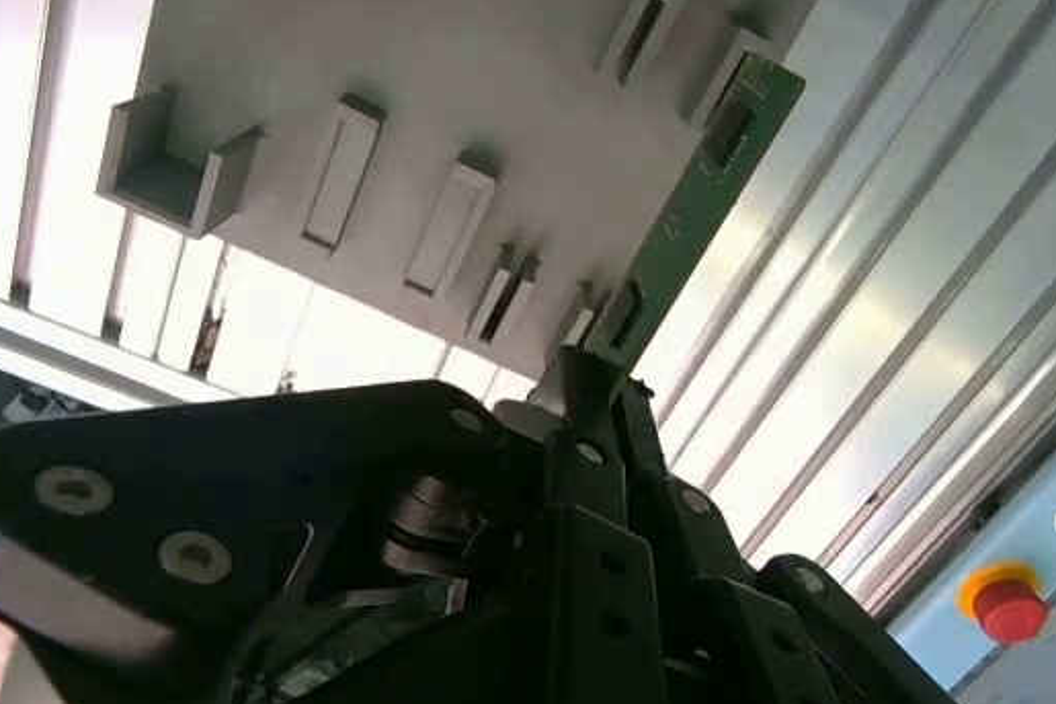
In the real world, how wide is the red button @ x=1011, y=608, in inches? 1.1 inches.
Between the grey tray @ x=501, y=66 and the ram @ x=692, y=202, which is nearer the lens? The ram.
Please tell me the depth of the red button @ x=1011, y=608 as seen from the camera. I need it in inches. 14.2 inches.
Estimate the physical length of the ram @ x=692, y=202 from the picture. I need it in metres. 0.063 metres.
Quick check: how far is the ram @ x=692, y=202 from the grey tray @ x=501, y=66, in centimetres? 16.4 centimetres.
